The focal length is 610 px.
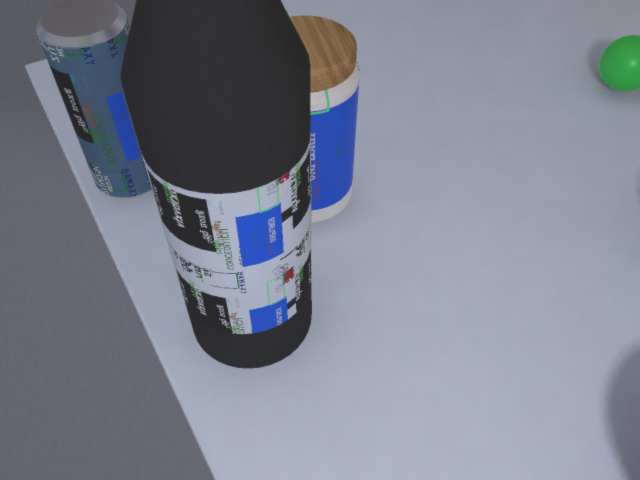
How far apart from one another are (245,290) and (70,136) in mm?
279

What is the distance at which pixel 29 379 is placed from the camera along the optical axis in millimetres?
1249

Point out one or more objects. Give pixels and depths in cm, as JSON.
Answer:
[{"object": "can", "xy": [96, 89], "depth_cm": 37.6}]

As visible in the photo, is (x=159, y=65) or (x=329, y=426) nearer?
(x=159, y=65)

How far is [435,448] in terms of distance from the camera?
33.6 centimetres

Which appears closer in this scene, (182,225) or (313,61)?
(182,225)

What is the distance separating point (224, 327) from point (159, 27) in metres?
0.171

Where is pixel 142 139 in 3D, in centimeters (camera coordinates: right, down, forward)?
(-7.2, -4.1, 24.7)

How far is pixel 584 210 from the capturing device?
450 mm

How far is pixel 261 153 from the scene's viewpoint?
240mm

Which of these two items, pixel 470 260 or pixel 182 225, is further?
pixel 470 260

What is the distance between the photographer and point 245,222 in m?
0.266

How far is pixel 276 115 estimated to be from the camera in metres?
0.232

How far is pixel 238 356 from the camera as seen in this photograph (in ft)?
1.165

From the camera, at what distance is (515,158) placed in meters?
0.486

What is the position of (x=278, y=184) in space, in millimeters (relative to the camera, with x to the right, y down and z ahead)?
(-18, -24, 259)

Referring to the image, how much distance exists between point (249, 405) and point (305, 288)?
0.249 ft

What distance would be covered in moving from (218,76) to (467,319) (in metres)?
0.242
